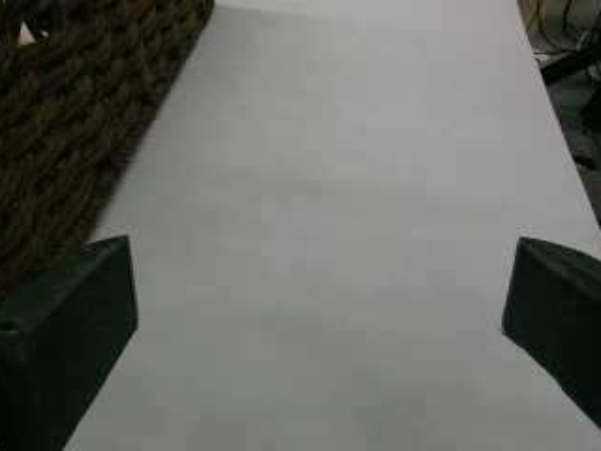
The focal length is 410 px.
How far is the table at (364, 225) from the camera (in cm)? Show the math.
Physical span ≈ 20.4 cm
Edges: (98, 225), (596, 225)
Span in pixels = 596 - 98 = 498 px
Depth = focal length · physical span / span in pixels = 410 · 20.4 / 498 = 16.8 cm
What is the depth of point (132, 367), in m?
0.13
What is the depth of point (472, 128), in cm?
20.3
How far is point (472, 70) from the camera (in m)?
0.23
